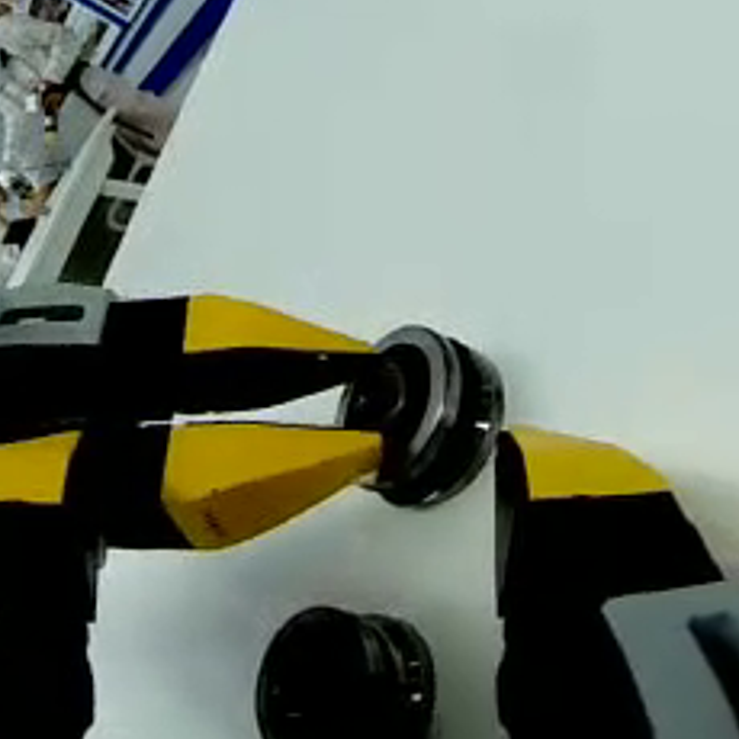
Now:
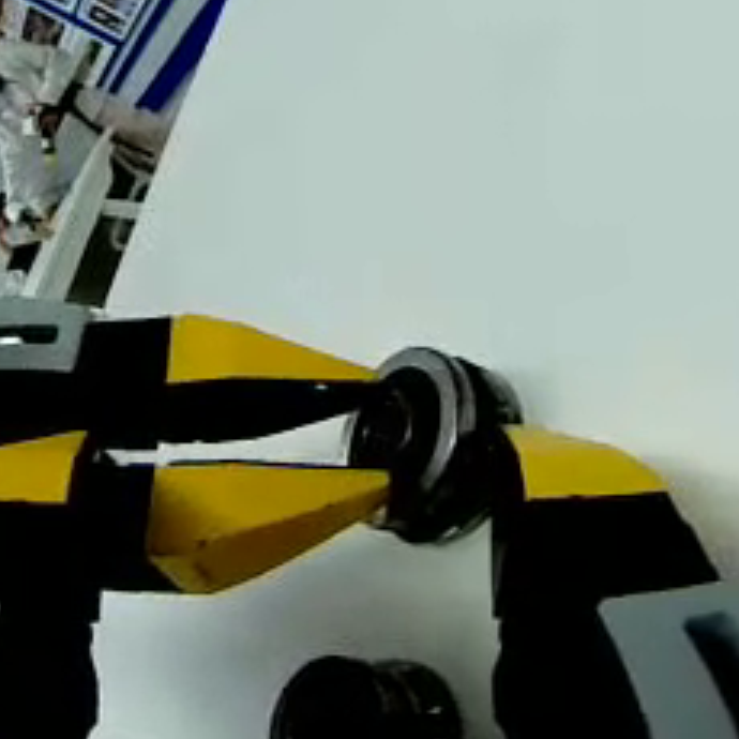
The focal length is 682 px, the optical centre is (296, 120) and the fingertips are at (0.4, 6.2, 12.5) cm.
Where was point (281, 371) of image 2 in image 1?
[287, 342]
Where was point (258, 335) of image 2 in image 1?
[268, 313]
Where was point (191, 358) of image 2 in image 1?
[206, 331]
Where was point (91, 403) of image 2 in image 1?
[112, 373]
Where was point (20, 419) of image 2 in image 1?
[46, 390]
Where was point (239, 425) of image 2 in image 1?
[248, 396]
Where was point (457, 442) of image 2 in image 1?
[444, 413]
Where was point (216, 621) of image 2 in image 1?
[221, 574]
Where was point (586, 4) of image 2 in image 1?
[588, 23]
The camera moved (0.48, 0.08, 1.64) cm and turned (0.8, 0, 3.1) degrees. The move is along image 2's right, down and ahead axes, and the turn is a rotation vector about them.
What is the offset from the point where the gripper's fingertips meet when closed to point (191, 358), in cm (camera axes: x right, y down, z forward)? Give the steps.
In image 1: (206, 331)
Lens distortion: too large to triangulate
Depth by eye ≈ 14.4 cm
Right of the camera ≈ -2.3 cm
Down from the camera ≈ 5.3 cm
From the fingertips = (right, down, depth) − fingertips = (-2.3, 5.3, 14.4) − (0.4, 6.2, 12.5) = (-2.7, -0.9, 1.9) cm
If I closed now, would that point be between the fingertips? no
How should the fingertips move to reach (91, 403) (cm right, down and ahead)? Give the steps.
In image 1: (112, 373)
Lens distortion: too large to triangulate
Depth by eye ≈ 14.2 cm
Right of the camera ≈ -4.7 cm
Down from the camera ≈ 6.5 cm
From the fingertips = (right, down, depth) − fingertips = (-4.7, 6.5, 14.2) − (0.4, 6.2, 12.5) = (-5.1, 0.3, 1.7) cm
If I closed now, would that point be between the fingertips? no
